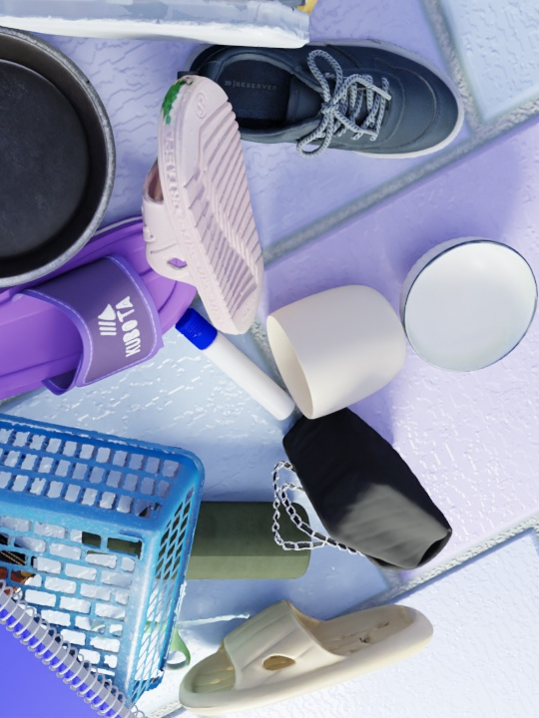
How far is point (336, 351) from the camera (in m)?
0.735
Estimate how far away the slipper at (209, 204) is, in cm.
68.7
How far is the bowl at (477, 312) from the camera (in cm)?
79.1
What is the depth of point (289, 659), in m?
0.864
